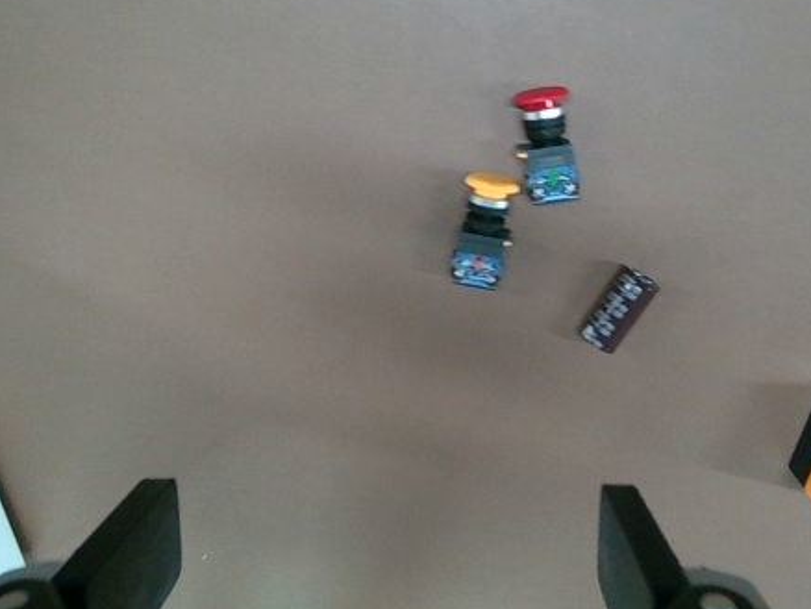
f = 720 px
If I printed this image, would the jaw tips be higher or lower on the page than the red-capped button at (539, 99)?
lower
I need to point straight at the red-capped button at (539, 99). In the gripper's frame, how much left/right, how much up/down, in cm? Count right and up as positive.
(7.9, 11.8)
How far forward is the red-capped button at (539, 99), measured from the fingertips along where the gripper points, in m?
0.338
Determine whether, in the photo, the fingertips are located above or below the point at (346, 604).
above
